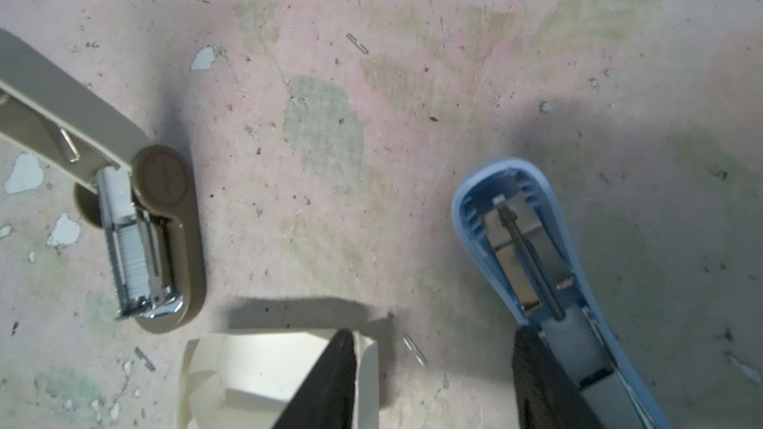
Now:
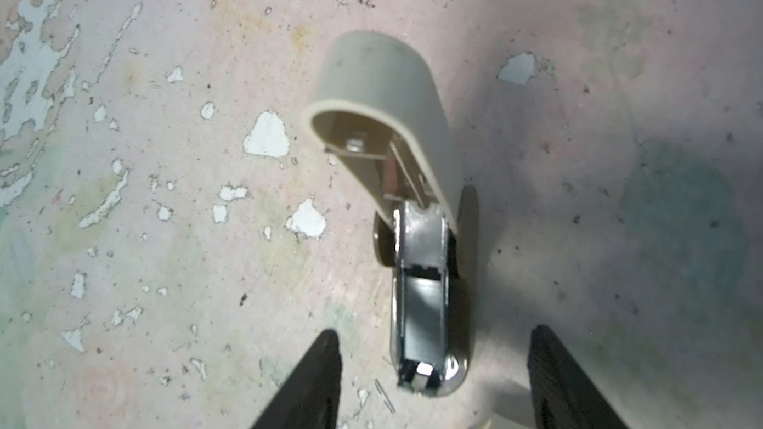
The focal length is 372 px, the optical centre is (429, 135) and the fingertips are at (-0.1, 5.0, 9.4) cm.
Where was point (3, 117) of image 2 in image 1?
out of view
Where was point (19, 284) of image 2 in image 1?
out of view
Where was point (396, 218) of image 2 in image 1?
[97, 182]
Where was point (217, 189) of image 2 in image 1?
out of view
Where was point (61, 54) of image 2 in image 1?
out of view
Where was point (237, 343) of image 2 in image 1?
[13, 373]
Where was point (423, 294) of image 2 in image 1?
[129, 238]
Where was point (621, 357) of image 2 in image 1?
[306, 242]
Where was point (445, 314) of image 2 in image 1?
[150, 248]
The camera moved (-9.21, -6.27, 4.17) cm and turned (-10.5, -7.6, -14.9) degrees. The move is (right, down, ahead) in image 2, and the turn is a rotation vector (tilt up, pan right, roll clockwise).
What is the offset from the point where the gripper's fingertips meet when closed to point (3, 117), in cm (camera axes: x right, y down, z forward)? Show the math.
Same point in image 1: out of view, so can't triangulate
Depth by eye ≈ 19.4 cm
Right of the camera ≈ -22.4 cm
Down from the camera ≈ -1.0 cm
Offset = (right, down, depth) - fingertips = (-22.4, -1.0, 19.4) - (-0.1, 5.0, 9.4) = (-22.3, -6.0, 10.0) cm
Is that point where the fingertips would close? no
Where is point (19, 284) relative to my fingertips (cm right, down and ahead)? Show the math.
Same point in image 1: out of view, so can't triangulate
Depth by eye ≈ 18.9 cm
Right of the camera ≈ -21.0 cm
Down from the camera ≈ 7.1 cm
Offset = (right, down, depth) - fingertips = (-21.0, 7.1, 18.9) - (-0.1, 5.0, 9.4) = (-20.9, 2.1, 9.5) cm
Is that point where the fingertips would close? no
